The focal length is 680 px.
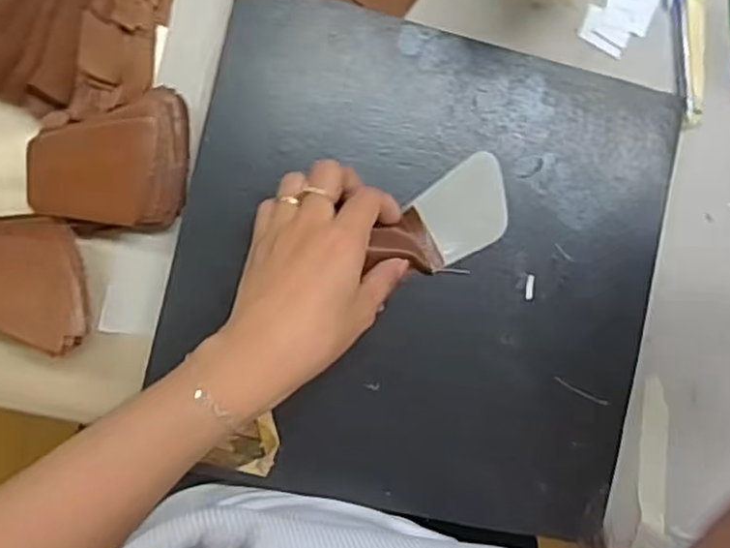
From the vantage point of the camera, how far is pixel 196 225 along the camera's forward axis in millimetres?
425

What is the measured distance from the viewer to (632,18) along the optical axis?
1.540ft

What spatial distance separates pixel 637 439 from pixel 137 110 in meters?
0.391

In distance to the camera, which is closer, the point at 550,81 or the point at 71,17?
the point at 71,17

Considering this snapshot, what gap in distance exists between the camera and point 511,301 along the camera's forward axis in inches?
17.34

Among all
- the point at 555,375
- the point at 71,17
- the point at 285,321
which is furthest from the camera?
the point at 555,375

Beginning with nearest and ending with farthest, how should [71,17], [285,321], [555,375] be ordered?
[285,321] → [71,17] → [555,375]

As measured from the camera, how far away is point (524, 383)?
44.1 centimetres

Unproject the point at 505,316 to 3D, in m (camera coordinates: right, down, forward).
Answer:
(0.091, 0.027, 0.441)

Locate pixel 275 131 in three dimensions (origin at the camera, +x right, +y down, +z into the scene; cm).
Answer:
(-5.5, -8.8, 42.7)

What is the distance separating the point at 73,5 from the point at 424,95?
0.697 ft

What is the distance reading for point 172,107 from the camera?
1.400ft

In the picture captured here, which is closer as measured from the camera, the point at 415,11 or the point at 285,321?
the point at 285,321

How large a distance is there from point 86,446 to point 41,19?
0.777 feet

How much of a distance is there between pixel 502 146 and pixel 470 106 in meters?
0.033

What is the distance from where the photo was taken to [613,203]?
44.9 cm

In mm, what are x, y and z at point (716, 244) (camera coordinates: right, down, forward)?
(249, -21, 479)

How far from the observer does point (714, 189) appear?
0.479m

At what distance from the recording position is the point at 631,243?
44.8 centimetres

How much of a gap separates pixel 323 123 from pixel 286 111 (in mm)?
24

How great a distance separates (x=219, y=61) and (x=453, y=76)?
14.9cm

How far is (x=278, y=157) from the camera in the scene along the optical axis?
42.7cm

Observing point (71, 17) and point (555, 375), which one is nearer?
point (71, 17)
